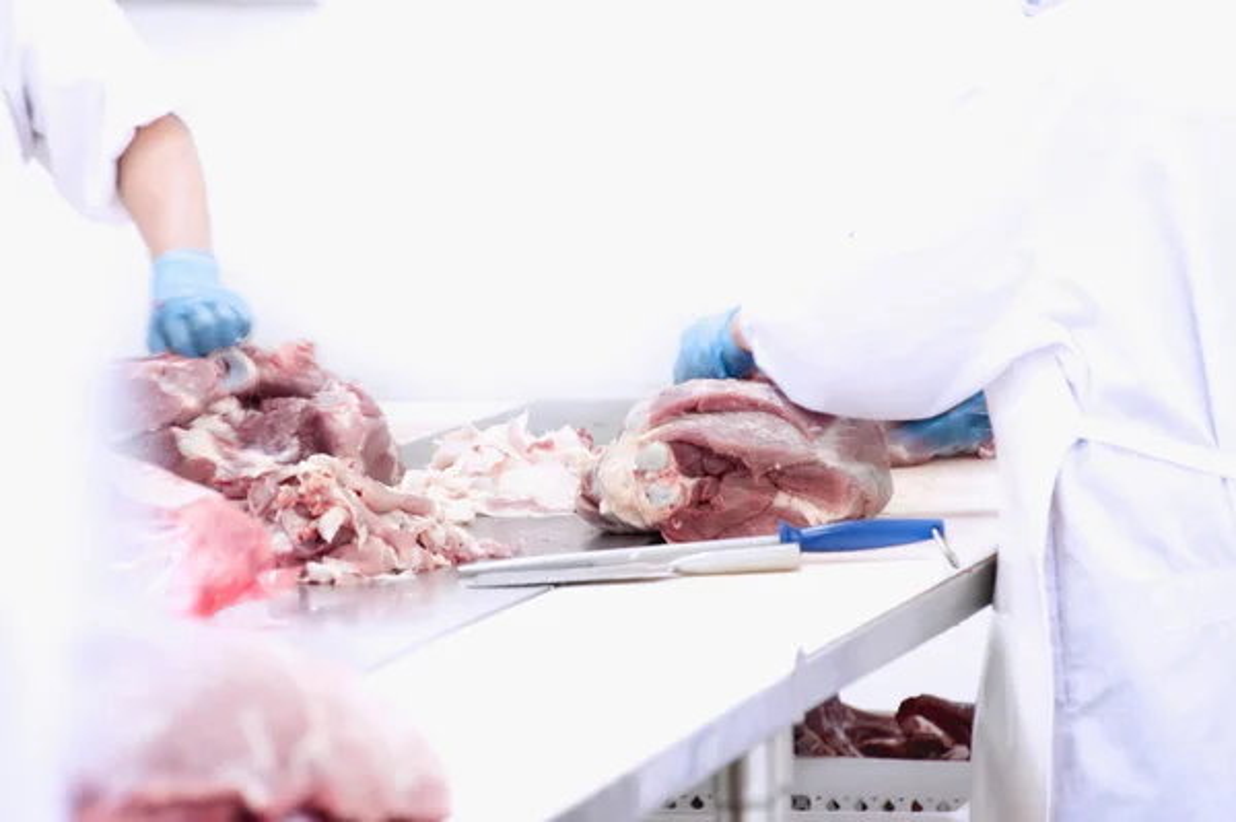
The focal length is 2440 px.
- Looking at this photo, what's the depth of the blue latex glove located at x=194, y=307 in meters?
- 3.43 m.
